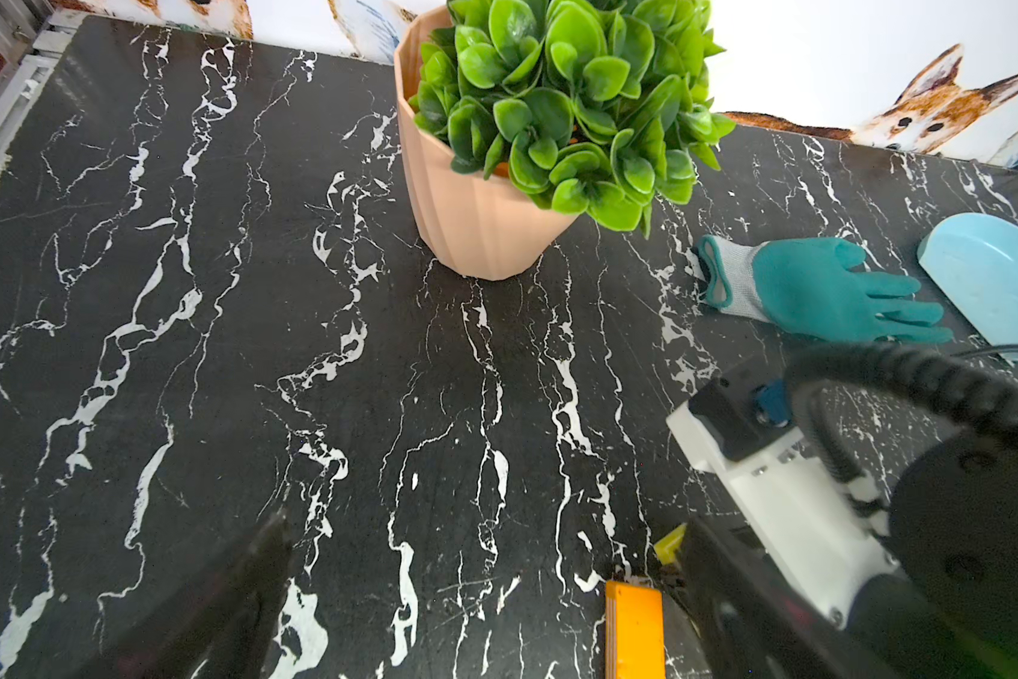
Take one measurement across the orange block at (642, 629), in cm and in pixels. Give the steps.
Real size ≈ 3.2 cm
Opposite edges: (606, 629), (663, 629)
Size in pixels = 663 − 606 = 57 px
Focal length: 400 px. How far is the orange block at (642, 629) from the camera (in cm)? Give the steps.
Distance from the camera = focal length × real size ÷ size in pixels = 400 × 3.2 ÷ 57 = 22.5 cm
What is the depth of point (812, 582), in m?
0.151
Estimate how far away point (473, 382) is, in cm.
27.4
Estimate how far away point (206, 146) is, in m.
0.306
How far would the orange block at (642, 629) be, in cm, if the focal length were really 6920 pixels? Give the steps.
Distance from the camera = focal length × real size ÷ size in pixels = 6920 × 3.2 ÷ 57 = 388.5 cm
